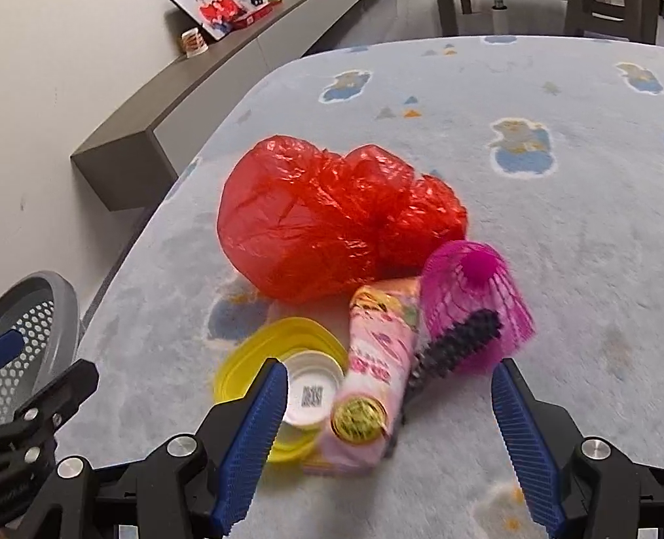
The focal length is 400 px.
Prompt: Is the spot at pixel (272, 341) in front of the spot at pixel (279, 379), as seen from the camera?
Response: No.

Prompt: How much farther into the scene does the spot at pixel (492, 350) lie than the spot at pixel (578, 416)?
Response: 33 millimeters.

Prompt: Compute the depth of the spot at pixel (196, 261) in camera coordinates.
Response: 311 millimeters.

